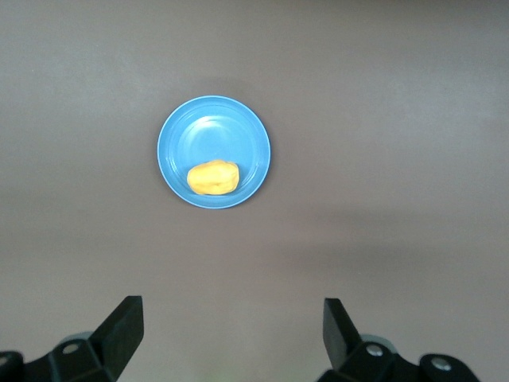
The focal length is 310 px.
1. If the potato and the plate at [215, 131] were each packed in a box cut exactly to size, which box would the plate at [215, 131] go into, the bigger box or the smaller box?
the bigger box
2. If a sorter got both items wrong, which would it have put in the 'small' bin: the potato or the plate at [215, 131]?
the plate
